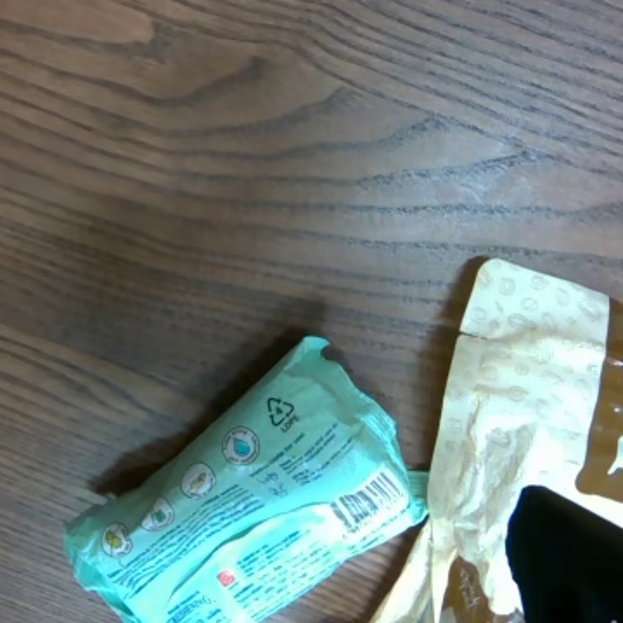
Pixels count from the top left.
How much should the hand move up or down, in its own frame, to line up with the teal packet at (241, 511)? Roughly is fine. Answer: Down by 8 cm
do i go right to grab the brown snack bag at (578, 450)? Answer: Yes
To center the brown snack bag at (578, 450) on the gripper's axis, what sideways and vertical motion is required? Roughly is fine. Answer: Right by 11 cm, down by 4 cm
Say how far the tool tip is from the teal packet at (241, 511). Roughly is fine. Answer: Roughly 11 cm
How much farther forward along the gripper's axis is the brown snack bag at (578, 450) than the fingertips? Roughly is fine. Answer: Roughly 6 cm
